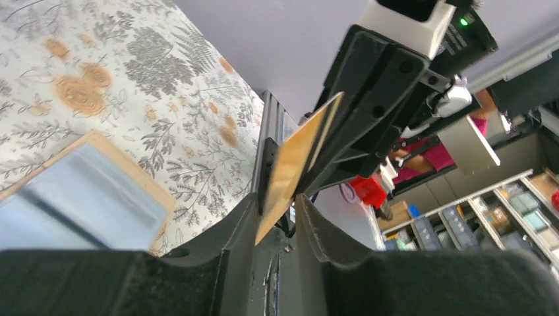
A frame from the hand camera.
**distance from camera to the surface at (294, 113)?
Options: 31.1 inches | 15.4 inches | 7.7 inches**
31.1 inches

**Which is farther out, the surface at (170, 237) or the surface at (366, 45)?
Options: the surface at (170, 237) | the surface at (366, 45)**
the surface at (170, 237)

**i need the depth for the surface at (298, 54)
Options: 26.7 inches | 43.2 inches | 16.5 inches**
26.7 inches

**Which one is closer up, the surface at (83, 120) or the surface at (544, 180)?
Options: the surface at (544, 180) | the surface at (83, 120)**
the surface at (83, 120)

**How far into the scene is the surface at (516, 178), counting from the camera?
Options: 232.0 inches | 136.0 inches**
136.0 inches

**How far off is the surface at (544, 180) from the surface at (366, 45)?
Options: 170.4 inches | 362.5 inches**
170.4 inches

